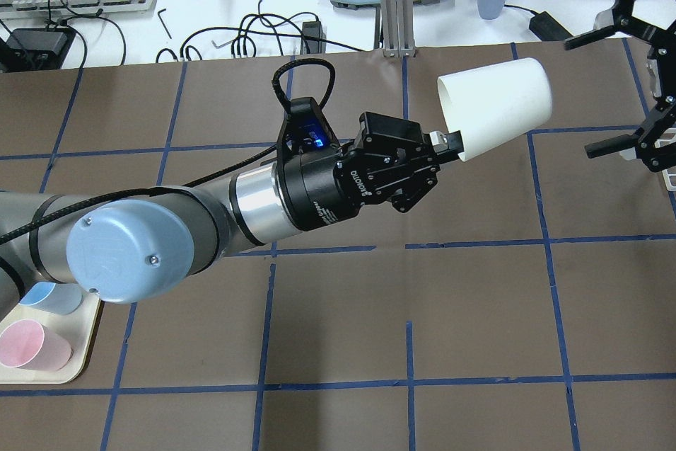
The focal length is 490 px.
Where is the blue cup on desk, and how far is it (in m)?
(488, 9), 1.180 m
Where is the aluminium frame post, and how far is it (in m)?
(398, 15), 0.971 m
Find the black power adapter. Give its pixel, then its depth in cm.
(547, 28), 115.2 cm
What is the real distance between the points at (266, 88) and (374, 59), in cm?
24.1
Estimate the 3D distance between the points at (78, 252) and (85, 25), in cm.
124.9
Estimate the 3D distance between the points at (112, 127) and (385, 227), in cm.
62.8
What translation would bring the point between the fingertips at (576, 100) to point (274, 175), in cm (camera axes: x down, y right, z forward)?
5.8, -26.9, 4.1
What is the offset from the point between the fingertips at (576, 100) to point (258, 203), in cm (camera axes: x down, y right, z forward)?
8.4, -28.4, 4.1
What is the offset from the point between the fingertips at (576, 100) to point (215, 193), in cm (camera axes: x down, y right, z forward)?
7.3, -32.7, 4.9
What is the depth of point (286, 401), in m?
0.78
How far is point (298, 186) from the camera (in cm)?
45.6
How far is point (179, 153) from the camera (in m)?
0.99
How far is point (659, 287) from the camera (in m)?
0.83
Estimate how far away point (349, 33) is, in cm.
121.7
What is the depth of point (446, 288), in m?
0.84
